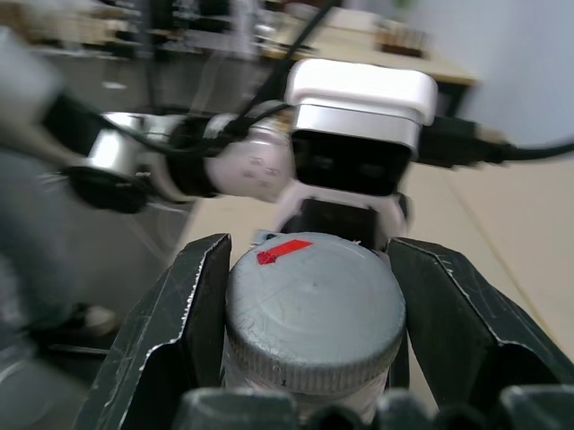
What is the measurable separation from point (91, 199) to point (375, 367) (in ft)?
0.90

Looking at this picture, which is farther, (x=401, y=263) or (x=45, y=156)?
(x=45, y=156)

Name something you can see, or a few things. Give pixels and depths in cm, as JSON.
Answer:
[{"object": "lid", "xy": [314, 310], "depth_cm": 8.2}]

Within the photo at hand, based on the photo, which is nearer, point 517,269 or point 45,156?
point 45,156

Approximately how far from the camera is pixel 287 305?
0.08m

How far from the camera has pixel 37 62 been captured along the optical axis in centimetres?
24.4

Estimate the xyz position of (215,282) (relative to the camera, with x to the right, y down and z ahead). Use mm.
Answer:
(-15, 16, 81)

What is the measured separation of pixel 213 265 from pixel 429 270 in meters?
0.05

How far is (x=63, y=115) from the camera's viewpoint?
0.25 m

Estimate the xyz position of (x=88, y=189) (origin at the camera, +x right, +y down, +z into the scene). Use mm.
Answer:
(-150, -19, 274)

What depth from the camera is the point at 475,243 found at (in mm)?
464

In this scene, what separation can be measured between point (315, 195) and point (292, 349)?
9.3 cm

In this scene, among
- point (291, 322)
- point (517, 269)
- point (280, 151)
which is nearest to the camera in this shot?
point (291, 322)

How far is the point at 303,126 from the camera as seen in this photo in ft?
0.38

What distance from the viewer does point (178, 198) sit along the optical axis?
0.29 meters

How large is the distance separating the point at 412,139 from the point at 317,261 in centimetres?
4.9

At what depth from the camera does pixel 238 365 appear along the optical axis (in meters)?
0.08

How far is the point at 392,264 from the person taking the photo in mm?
102
